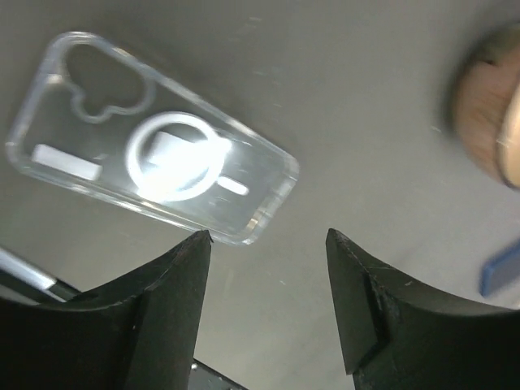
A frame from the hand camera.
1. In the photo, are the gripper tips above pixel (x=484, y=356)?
yes
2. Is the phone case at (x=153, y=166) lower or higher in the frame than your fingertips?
higher
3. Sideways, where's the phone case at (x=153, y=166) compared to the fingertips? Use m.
left: 0.066
